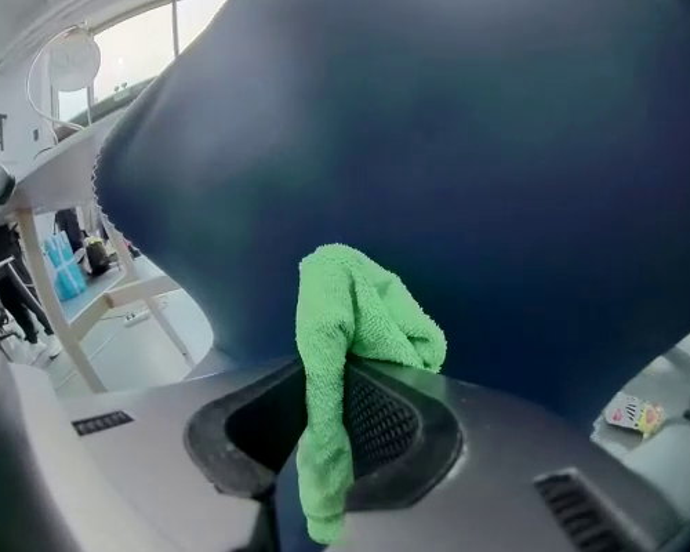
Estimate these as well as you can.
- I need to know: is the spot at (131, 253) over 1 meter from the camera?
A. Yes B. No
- A. Yes
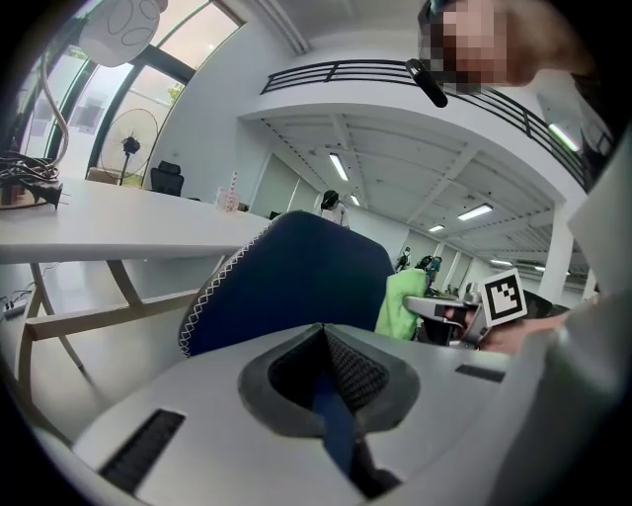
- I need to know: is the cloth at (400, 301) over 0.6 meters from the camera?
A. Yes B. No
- B. No
